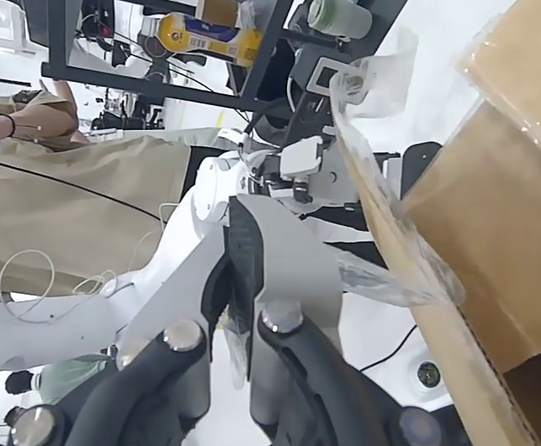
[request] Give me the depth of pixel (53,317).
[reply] 49.6 centimeters.
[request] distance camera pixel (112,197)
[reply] 77.4 centimeters.
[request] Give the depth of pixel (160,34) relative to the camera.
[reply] 62.8 centimeters.
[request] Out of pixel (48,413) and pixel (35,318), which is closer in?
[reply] Pixel (48,413).
